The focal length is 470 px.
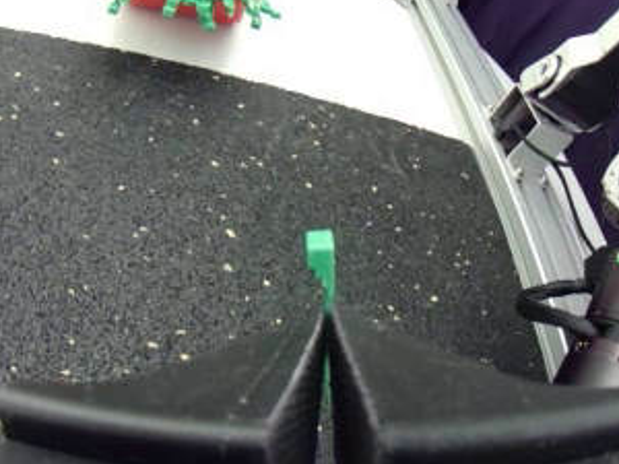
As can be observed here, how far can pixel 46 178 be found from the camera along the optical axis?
0.881ft

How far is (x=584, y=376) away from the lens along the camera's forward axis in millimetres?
201

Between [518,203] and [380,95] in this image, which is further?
[380,95]

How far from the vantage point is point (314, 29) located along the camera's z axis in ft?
1.70

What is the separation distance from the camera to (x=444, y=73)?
1.826 ft

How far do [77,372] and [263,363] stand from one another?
197 millimetres

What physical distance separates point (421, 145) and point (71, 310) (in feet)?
1.15

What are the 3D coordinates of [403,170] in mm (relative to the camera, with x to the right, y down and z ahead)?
(85, -55, 413)

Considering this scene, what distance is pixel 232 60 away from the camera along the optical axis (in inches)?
16.69

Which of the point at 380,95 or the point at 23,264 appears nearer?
the point at 23,264

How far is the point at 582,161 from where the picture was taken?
3.338 ft

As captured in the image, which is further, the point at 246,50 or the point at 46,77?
the point at 246,50

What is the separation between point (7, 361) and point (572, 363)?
0.30 m

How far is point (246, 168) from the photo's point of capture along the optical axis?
1.119 ft

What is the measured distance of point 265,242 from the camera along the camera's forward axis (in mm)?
311

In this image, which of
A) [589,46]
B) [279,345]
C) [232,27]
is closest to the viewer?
[279,345]

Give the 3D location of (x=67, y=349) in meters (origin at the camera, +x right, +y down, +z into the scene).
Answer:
(-0.129, 0.065, 0.221)

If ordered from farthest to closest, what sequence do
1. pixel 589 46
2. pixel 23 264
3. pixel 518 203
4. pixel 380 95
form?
pixel 380 95, pixel 518 203, pixel 589 46, pixel 23 264

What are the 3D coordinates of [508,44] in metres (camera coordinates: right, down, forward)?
(0.431, -0.401, 0.887)

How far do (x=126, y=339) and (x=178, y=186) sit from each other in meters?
0.11

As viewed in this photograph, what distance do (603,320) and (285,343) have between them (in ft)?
0.68

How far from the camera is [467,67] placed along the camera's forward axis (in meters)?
0.55

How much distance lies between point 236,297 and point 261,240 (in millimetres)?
48
